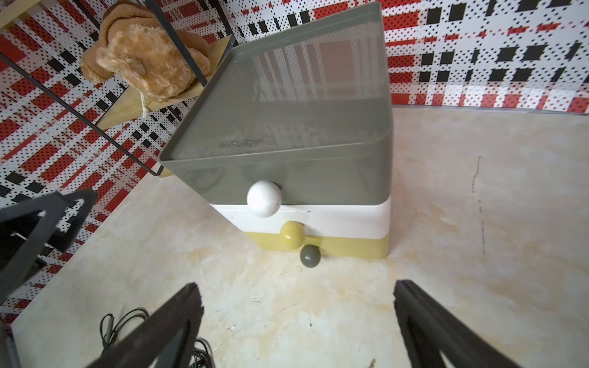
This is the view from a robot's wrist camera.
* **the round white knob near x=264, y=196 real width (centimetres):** 2.8
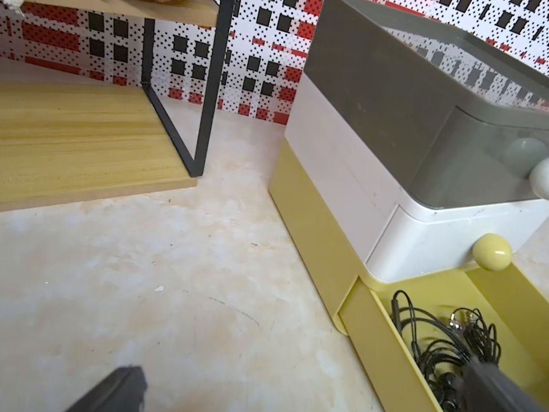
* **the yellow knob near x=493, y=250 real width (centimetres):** 2.9
